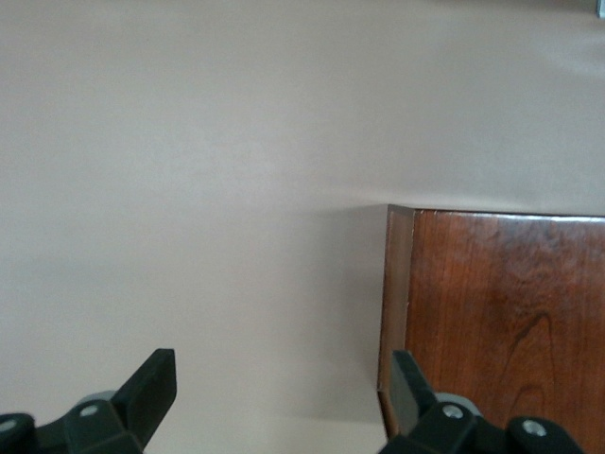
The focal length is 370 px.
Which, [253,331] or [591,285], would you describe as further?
[253,331]

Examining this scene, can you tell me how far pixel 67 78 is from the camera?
2.173ft

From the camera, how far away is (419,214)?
427 millimetres

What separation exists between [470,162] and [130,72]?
617mm

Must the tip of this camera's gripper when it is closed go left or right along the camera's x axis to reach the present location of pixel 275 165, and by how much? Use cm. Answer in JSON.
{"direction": "left", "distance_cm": 4.2}

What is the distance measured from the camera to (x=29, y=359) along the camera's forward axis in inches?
28.42

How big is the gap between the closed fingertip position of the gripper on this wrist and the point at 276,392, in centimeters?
57.5

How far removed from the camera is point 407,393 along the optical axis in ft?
0.399

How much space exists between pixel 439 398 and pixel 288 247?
546mm

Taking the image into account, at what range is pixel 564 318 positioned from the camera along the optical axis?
0.423m

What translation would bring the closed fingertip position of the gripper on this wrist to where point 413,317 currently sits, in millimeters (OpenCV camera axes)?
(140, 41, 274)

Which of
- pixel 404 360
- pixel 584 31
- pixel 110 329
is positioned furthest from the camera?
pixel 110 329

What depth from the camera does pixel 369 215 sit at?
0.640m

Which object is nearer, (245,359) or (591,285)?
(591,285)

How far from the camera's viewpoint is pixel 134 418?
119 millimetres

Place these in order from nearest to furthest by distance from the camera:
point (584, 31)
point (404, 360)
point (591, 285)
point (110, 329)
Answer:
point (404, 360)
point (591, 285)
point (584, 31)
point (110, 329)

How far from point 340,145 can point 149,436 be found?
0.563m

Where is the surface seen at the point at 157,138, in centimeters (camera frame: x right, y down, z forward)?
(-26.8, -16.7, 66.0)

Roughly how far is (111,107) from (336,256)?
0.489 metres

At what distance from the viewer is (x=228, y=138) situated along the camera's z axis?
64.9cm

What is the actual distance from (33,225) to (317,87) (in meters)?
0.593

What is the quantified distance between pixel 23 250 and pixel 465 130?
0.845 m

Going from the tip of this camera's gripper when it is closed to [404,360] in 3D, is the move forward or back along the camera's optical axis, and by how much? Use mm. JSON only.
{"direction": "back", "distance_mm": 26}

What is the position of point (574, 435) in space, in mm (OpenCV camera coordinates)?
(322, 245, 436)

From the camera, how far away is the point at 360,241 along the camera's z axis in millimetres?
646

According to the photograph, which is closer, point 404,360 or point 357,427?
point 404,360

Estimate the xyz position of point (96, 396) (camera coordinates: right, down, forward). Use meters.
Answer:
(-0.065, 0.052, 0.114)
